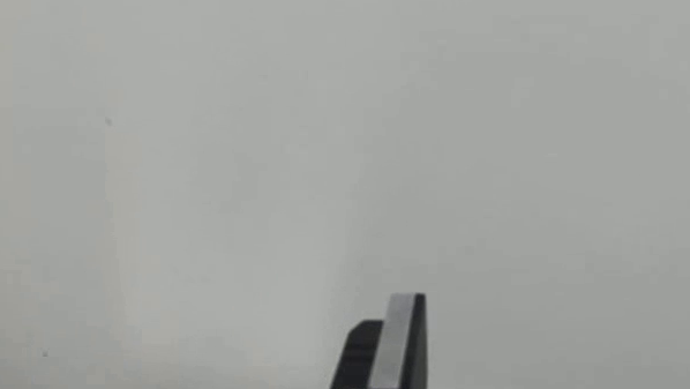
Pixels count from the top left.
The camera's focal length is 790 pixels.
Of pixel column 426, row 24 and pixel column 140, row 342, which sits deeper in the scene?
Pixel column 140, row 342.
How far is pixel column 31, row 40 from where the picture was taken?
28.5 cm.
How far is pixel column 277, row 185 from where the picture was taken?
28.6 cm.
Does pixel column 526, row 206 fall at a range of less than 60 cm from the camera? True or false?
True.
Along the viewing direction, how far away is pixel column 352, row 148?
27.9 cm.
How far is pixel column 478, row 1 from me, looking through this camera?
25.9 cm.
